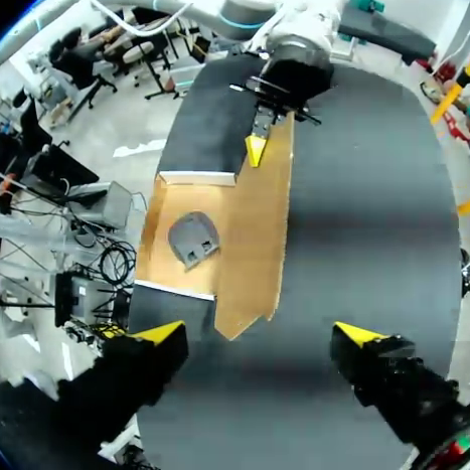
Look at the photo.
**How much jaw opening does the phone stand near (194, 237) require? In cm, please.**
8.4cm

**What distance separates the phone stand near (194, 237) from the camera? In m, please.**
0.333m

